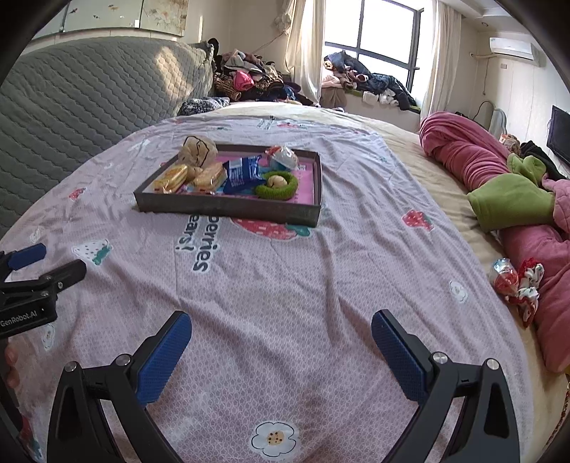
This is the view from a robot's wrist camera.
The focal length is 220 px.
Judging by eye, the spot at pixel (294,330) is 18cm from the camera.
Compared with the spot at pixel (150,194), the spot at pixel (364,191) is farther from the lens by 9cm.
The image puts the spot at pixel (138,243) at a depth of 25cm.
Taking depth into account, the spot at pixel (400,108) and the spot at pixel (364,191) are 276cm apart.
